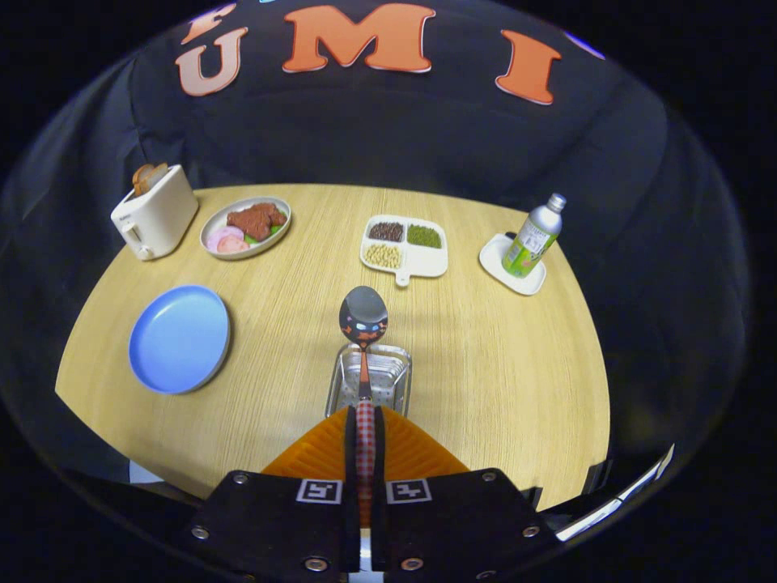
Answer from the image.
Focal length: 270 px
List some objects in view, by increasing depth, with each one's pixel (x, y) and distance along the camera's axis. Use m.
- green white bottle: [542, 226], 0.313 m
- blue plate: [176, 345], 0.333 m
- white toaster: [152, 223], 0.372 m
- white divided plate: [417, 261], 0.434 m
- white divided plate: [491, 255], 0.453 m
- brown meat: [256, 224], 0.472 m

